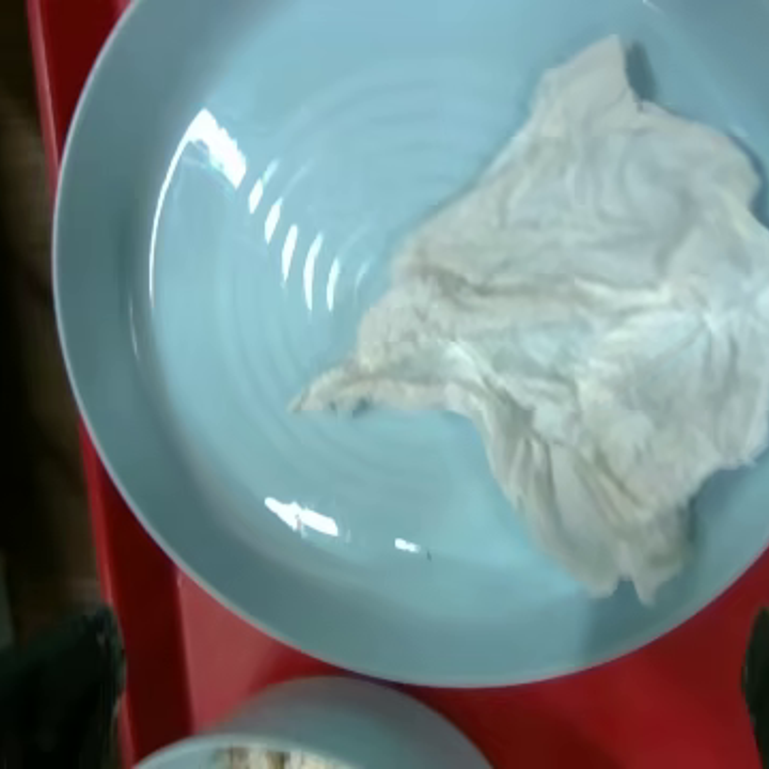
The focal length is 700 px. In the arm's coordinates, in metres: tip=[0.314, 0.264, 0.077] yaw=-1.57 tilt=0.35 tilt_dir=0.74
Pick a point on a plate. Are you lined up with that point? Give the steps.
Plate: at (289, 120)
Spot straight below the gripper: (509, 473)
Error right in the image ≈ -0.058 m
Error up in the image ≈ 0.085 m
Image right, in the arm's axes = (cos(yaw), sin(yaw)) = (cos(-1.57), sin(-1.57)) = (0.001, -1.000)
Image up, in the arm's axes = (-sin(yaw), cos(yaw)) = (1.000, 0.001)
Move = error right * image right + error up * image up = -0.058 * (0.001, -1.000) + 0.085 * (1.000, 0.001) = (0.085, 0.058) m
Target = tip + move = (0.314, 0.264) + (0.085, 0.058) = (0.399, 0.322) m
Distance to move = sqrt(0.085^2 + 0.058^2) = 0.103 m
Lined up (within 0.02 m)? 0.103 >= 0.02, so no
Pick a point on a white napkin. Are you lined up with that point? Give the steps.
White napkin: at (577, 321)
Spot straight below the gripper: (509, 473)
Error right in the image ≈ 0.015 m
Error up in the image ≈ 0.037 m
Image right, in the arm's axes = (cos(yaw), sin(yaw)) = (cos(-1.57), sin(-1.57)) = (0.001, -1.000)
Image up, in the arm's axes = (-sin(yaw), cos(yaw)) = (1.000, 0.001)
Move = error right * image right + error up * image up = 0.015 * (0.001, -1.000) + 0.037 * (1.000, 0.001) = (0.037, -0.015) m
Target = tip + move = (0.314, 0.264) + (0.037, -0.015) = (0.351, 0.249) m
Distance to move = sqrt(0.037^2 + (-0.015)^2) = 0.040 m
Lined up (within 0.02 m)? 0.040 >= 0.02, so no
